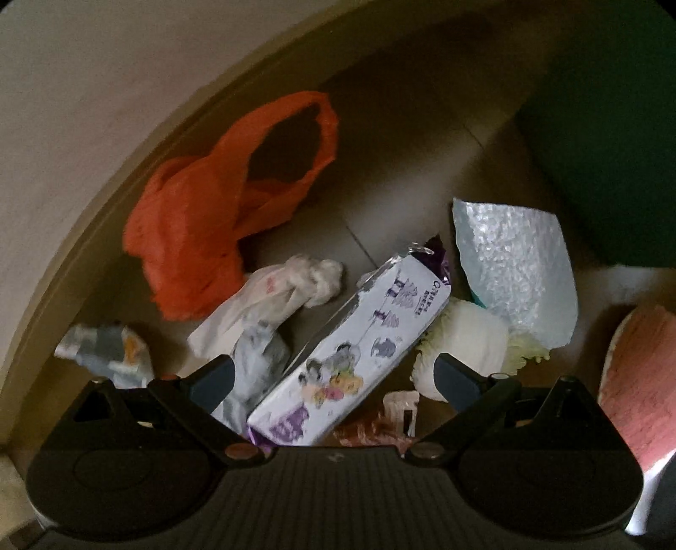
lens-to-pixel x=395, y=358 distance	195 mm.
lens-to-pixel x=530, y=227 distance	219 mm.
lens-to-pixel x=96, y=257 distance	243 mm.
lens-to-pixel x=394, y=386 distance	246 mm.
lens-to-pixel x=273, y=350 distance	228 mm.
